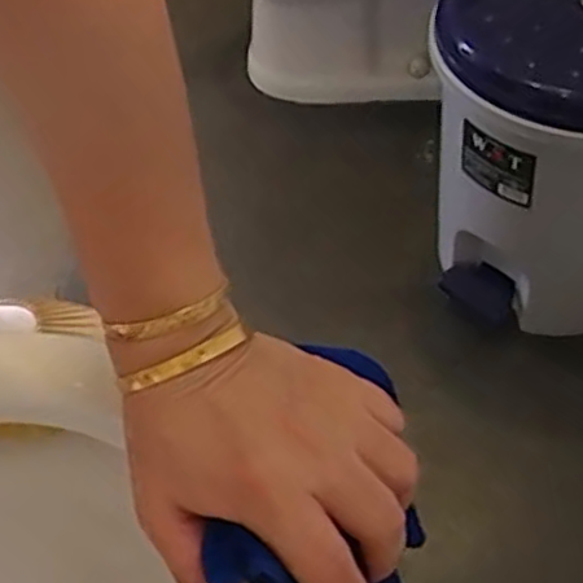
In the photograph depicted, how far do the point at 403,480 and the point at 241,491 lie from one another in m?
0.068

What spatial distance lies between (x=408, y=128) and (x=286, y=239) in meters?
0.206

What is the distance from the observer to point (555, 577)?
71.2cm

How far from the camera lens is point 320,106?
1.076 meters

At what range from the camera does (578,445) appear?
77.4cm

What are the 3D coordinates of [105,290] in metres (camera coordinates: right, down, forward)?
(-0.070, -0.001, 0.319)

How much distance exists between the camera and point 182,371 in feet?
1.123

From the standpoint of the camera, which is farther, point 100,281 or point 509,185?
point 509,185

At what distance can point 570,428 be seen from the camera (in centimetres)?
78.5

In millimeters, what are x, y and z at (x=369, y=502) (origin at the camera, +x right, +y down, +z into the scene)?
(30, 80, 321)

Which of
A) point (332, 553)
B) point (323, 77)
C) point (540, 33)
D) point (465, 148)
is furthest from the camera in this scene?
point (323, 77)

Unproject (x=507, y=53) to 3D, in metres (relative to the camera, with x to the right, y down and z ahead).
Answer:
(0.172, -0.190, 0.642)

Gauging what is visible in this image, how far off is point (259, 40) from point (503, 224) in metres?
0.481

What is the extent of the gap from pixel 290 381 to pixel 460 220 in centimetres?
48.2

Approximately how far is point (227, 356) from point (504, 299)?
0.555 meters

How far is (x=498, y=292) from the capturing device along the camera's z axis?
0.846 meters

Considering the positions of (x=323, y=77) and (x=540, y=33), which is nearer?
(x=540, y=33)

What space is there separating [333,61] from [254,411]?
78.8 centimetres

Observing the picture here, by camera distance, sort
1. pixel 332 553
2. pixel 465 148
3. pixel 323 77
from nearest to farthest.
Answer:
pixel 332 553 → pixel 465 148 → pixel 323 77

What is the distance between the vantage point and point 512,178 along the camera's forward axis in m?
0.685

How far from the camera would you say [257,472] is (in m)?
0.313

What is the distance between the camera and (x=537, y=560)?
0.718 m
